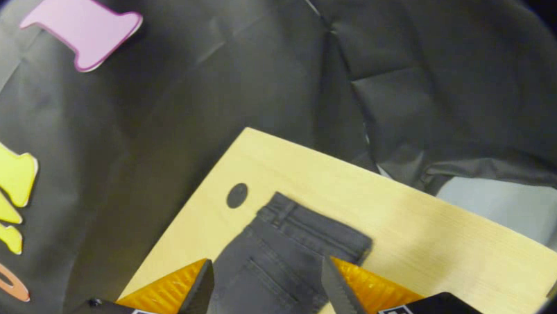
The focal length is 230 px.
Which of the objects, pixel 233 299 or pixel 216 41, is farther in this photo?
pixel 216 41

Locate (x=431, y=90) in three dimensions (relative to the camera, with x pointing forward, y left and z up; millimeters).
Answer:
(563, -487, 246)

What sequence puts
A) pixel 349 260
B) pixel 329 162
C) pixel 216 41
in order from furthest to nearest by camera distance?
pixel 216 41, pixel 329 162, pixel 349 260

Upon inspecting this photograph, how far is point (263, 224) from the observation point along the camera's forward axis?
29.1cm

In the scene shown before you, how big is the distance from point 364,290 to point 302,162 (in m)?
0.271

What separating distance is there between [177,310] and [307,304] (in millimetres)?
168

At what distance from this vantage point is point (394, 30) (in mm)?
468

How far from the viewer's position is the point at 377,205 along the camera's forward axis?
23.0cm

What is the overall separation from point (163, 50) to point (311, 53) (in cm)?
36.7

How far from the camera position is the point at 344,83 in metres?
0.659

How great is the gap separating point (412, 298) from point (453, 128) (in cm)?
79.9

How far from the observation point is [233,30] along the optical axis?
443mm

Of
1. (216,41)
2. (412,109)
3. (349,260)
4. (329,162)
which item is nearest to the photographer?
(349,260)

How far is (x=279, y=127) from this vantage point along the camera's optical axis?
58.4cm

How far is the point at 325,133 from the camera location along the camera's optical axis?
2.206ft

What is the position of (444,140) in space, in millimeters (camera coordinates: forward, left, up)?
(669, -618, 81)

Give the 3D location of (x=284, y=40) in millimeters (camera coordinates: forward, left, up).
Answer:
(496, -19, 332)

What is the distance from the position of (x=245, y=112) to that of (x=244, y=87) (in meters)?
0.072

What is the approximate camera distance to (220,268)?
0.917 feet

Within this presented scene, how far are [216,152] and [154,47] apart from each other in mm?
315

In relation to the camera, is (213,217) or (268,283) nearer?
(268,283)

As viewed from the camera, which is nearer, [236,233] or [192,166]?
[236,233]

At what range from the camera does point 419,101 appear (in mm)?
617
